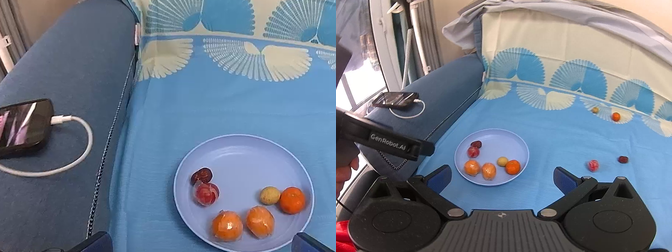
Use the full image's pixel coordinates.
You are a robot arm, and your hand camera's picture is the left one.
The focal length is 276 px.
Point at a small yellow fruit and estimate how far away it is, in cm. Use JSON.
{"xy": [268, 195], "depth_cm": 37.6}
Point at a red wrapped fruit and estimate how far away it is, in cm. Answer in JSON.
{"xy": [206, 194], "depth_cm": 36.9}
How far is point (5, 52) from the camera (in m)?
0.570
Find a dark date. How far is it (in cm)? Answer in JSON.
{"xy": [200, 176], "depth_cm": 39.6}
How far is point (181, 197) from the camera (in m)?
0.381
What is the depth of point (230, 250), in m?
0.322
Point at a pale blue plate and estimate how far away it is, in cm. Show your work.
Pixel: (241, 157)
Opposite edges: (173, 184), (311, 204)
Apparent size = sqrt((311 - 173)^2 + (204 - 184)^2) = 139 px
Real size: about 20.0 cm
Distance = focal length * real size / apparent size = 276 * 20.0 / 139 = 39.7 cm
